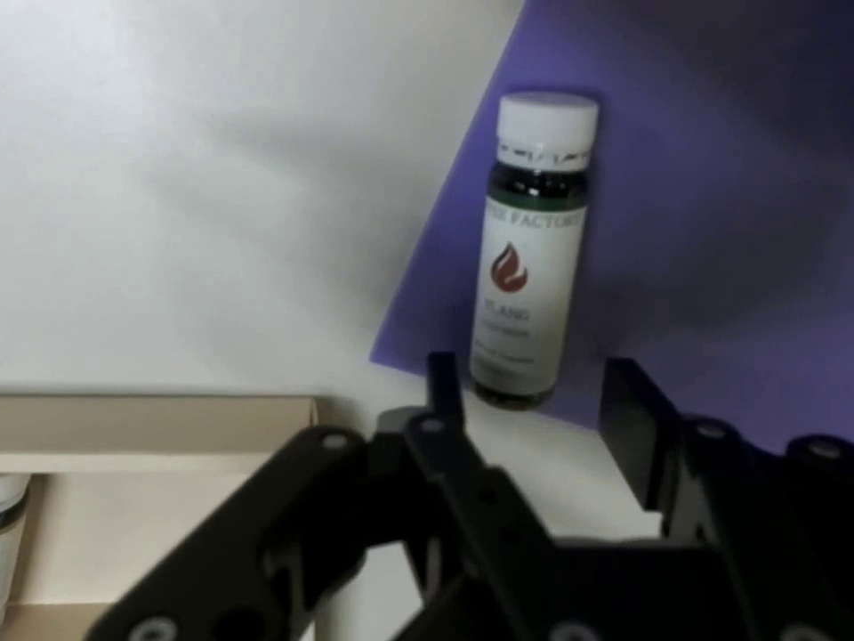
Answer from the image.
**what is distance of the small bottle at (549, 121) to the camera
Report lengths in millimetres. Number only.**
146

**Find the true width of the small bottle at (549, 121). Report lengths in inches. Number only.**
0.9

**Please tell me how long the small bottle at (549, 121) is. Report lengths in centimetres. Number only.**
8.0

